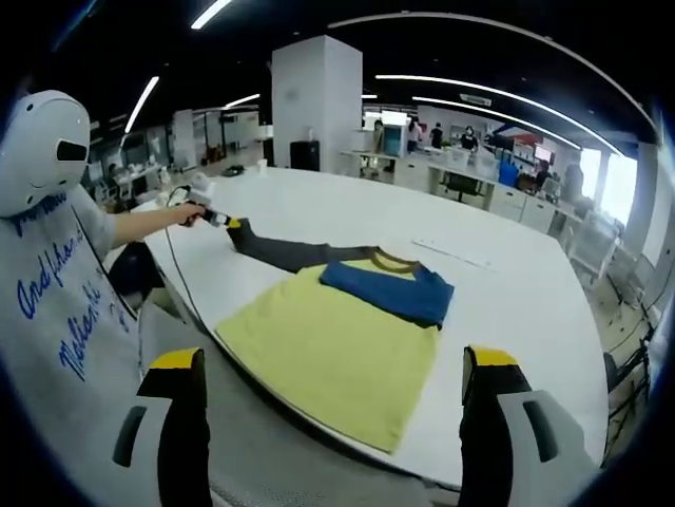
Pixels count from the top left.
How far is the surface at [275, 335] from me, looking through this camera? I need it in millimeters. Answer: 373
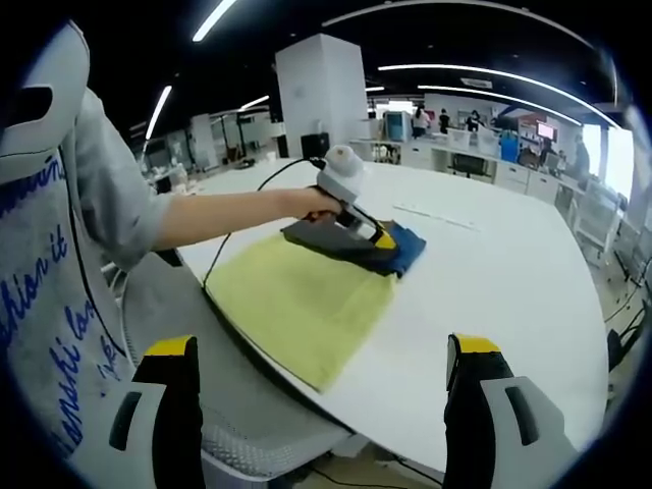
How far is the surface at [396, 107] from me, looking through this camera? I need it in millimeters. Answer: 4215
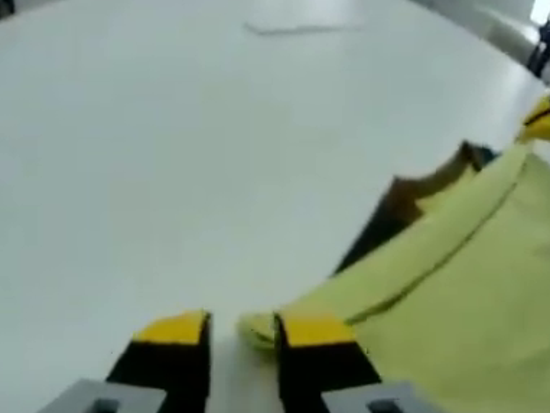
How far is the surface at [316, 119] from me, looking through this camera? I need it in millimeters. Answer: 259
